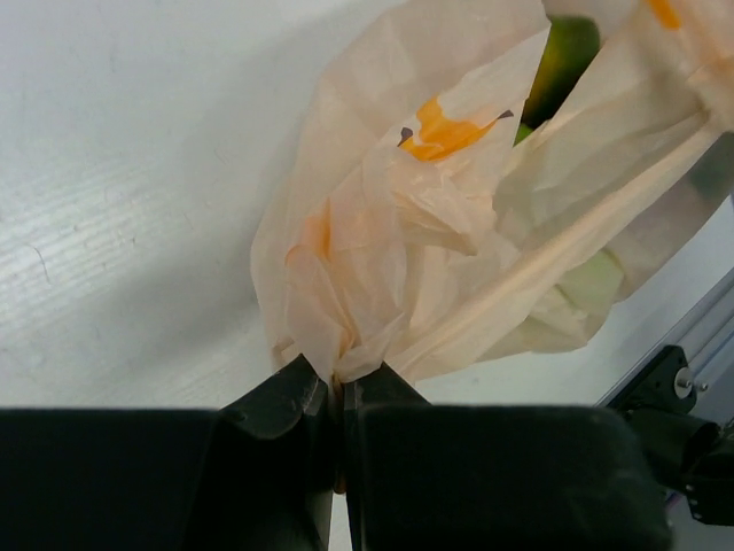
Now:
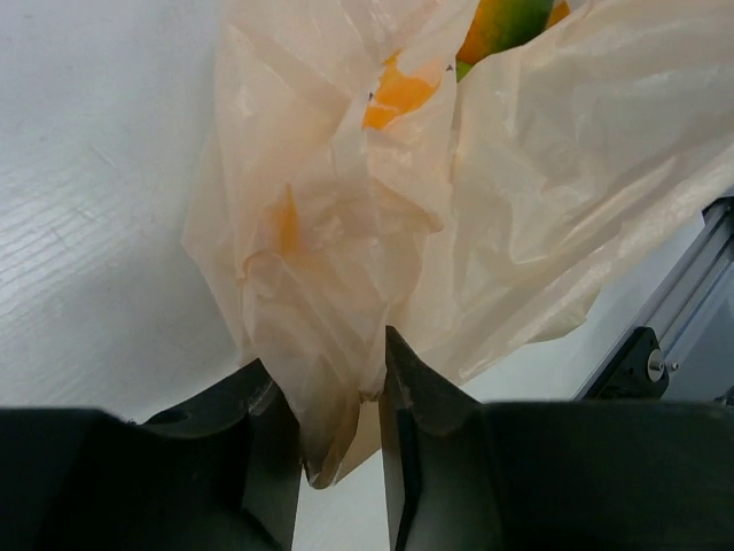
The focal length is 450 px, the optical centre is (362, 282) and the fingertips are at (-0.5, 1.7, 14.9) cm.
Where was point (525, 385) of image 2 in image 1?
[551, 386]
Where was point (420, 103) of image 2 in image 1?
[468, 143]
